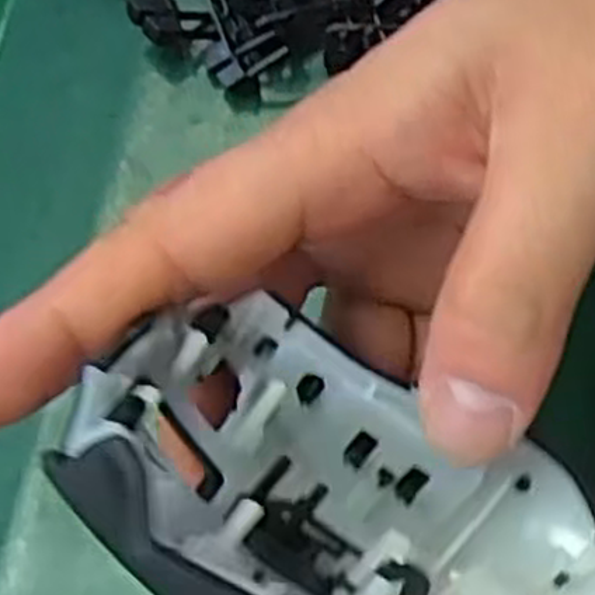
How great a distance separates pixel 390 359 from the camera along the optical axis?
0.252 meters

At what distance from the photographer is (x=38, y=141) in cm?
35.6

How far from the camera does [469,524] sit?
0.727 ft

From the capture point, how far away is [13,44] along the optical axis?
0.374m

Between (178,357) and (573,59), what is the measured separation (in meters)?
0.094

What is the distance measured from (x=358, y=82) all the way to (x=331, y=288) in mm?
52

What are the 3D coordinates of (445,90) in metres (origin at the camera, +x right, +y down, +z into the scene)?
(0.028, -0.039, 0.206)

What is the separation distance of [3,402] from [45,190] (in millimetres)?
153

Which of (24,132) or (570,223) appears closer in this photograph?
(570,223)

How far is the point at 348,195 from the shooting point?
0.210 metres

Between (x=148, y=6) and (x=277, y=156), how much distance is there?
0.545ft

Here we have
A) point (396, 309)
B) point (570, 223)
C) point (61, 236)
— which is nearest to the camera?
point (570, 223)

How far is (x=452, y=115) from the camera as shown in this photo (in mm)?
206

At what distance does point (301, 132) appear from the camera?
20.9 centimetres

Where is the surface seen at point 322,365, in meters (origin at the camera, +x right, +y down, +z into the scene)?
(0.005, 0.014, 0.215)

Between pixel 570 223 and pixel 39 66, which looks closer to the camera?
pixel 570 223

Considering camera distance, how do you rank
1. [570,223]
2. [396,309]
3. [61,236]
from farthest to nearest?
[61,236], [396,309], [570,223]

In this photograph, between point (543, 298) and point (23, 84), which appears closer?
point (543, 298)

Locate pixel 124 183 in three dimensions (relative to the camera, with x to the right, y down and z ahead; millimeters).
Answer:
(-53, -35, 347)

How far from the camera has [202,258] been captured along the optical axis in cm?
20.7

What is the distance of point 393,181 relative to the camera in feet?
0.692

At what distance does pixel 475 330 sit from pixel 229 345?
5.2cm
